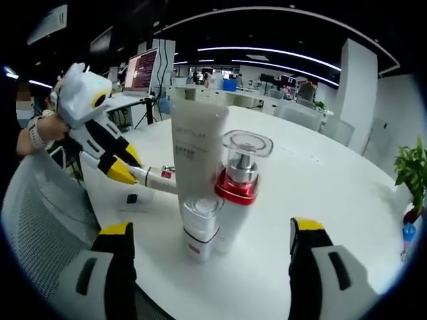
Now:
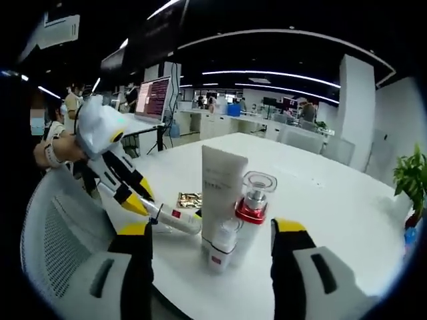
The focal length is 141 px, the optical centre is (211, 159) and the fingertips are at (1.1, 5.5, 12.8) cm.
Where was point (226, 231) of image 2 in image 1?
[200, 213]
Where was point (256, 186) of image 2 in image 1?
[242, 148]
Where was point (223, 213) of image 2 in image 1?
[198, 188]
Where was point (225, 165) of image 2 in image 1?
[199, 121]
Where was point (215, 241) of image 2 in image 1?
[189, 226]
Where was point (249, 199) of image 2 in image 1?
[232, 169]
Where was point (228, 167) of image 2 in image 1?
[204, 125]
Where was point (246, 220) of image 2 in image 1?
[229, 199]
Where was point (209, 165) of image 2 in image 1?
[181, 123]
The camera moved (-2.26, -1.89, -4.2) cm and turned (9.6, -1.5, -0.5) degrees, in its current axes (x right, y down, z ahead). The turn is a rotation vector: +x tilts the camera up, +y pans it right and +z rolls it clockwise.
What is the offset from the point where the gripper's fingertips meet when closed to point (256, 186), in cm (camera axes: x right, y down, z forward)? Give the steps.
Match in image 1: (242, 148)
Lens distortion: too large to triangulate
Depth by eye: about 14.0 cm
Right of the camera: about 4.6 cm
Down from the camera: about 2.8 cm
From the fingertips = (right, down, depth) - fingertips = (4.6, 2.8, 14.0) - (1.1, 5.5, 12.8) = (3.5, -2.7, 1.2) cm
Between the fingers? no
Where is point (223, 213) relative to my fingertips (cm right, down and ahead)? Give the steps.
Match in image 1: (198, 188)
Lens distortion: too large to triangulate
Depth by eye: about 16.9 cm
Right of the camera: about 1.5 cm
Down from the camera: about 6.8 cm
From the fingertips = (right, down, depth) - fingertips = (1.5, 6.8, 16.9) - (1.1, 5.5, 12.8) = (0.4, 1.3, 4.1) cm
Between the fingers? no
